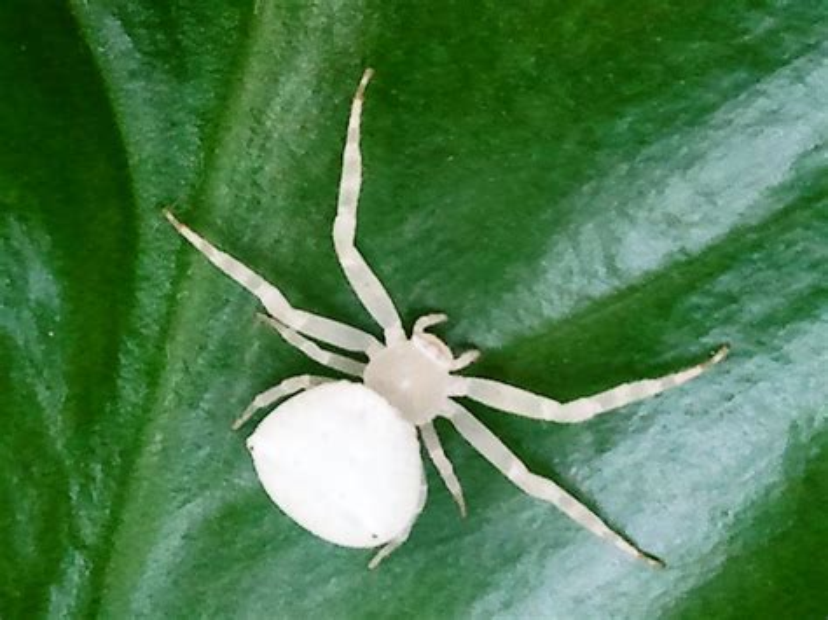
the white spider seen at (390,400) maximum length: 2.4cm.
